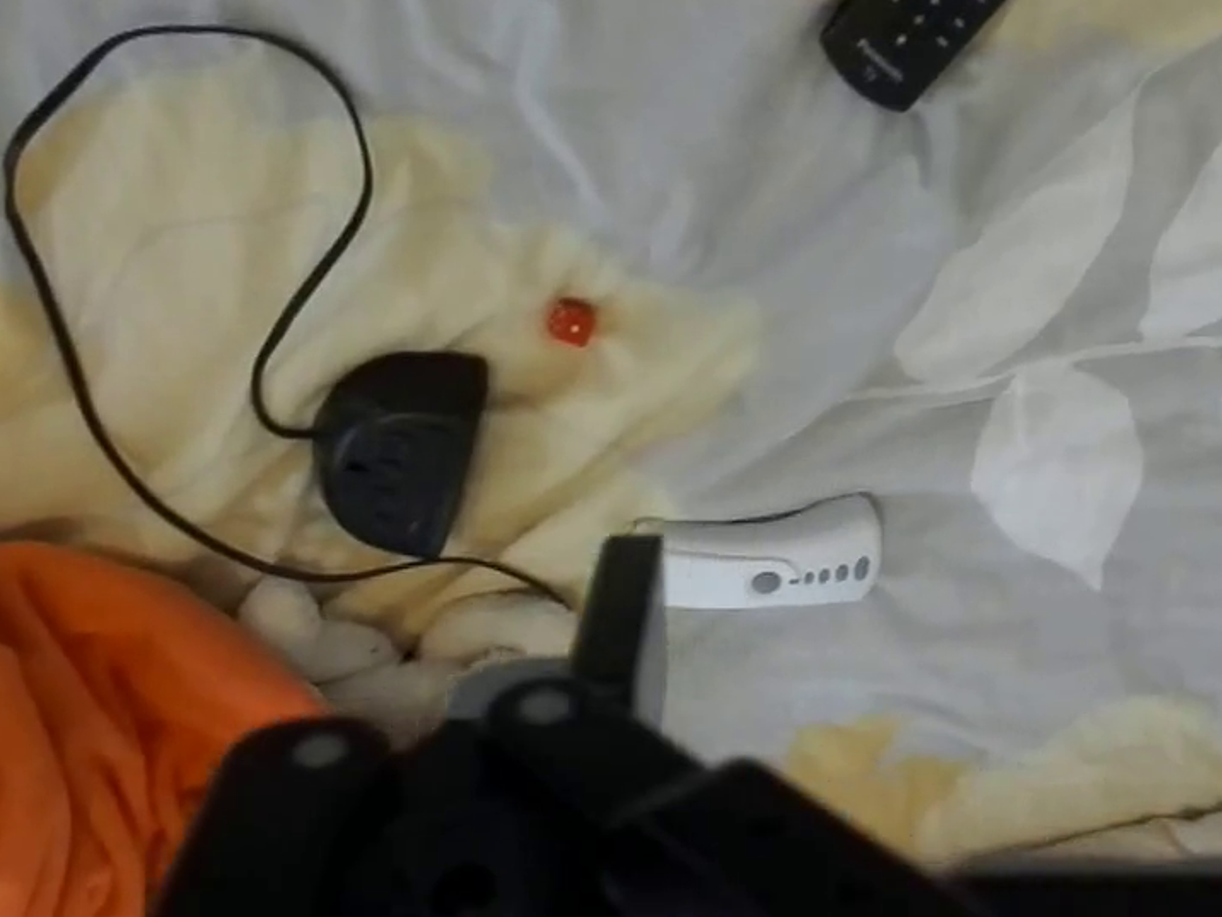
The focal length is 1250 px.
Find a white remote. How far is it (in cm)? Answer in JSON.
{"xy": [803, 557], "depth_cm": 64.0}
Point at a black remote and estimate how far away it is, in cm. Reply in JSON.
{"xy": [946, 2], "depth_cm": 49.4}
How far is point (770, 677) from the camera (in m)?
0.718
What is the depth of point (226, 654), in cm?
55.8
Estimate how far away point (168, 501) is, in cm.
56.8
